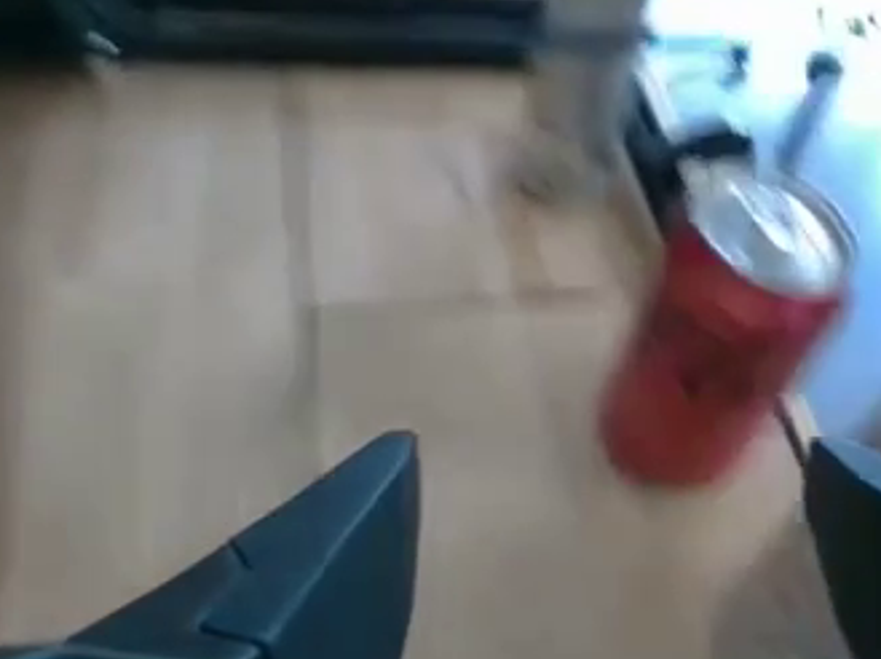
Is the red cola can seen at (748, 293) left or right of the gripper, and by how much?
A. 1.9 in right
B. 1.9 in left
A.
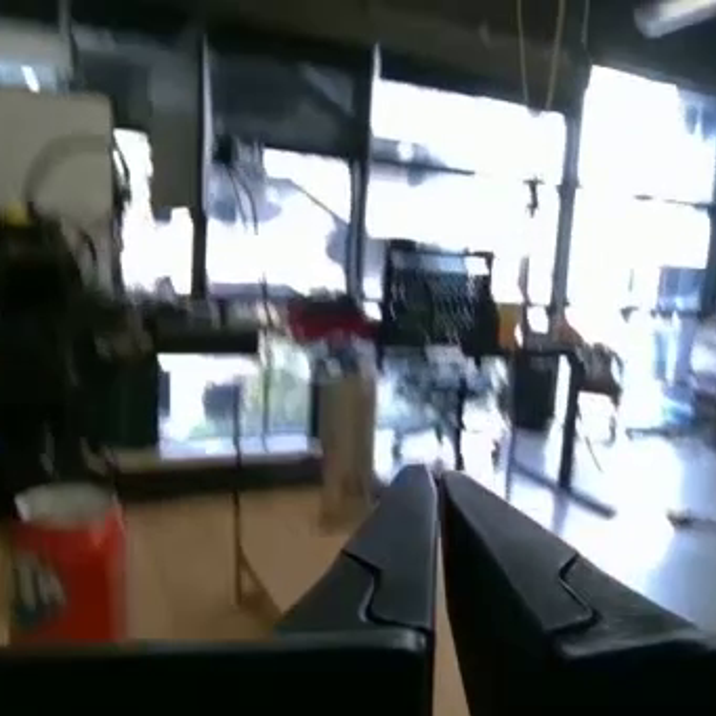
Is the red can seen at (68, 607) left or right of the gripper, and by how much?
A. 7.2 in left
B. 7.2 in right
A.
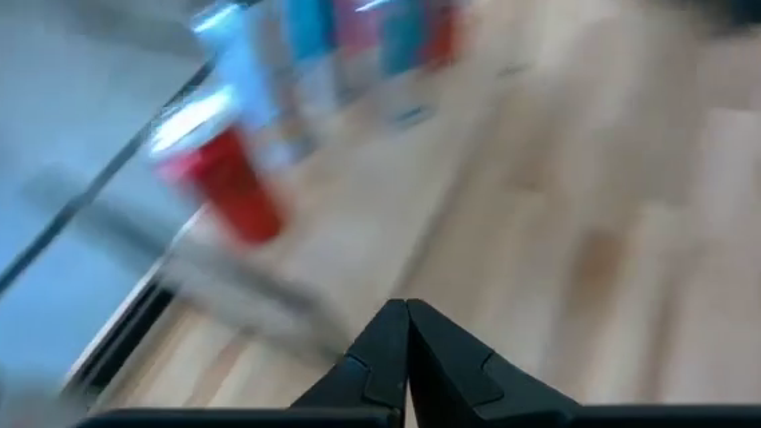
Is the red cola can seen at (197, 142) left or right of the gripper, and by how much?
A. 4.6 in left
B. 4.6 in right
A.
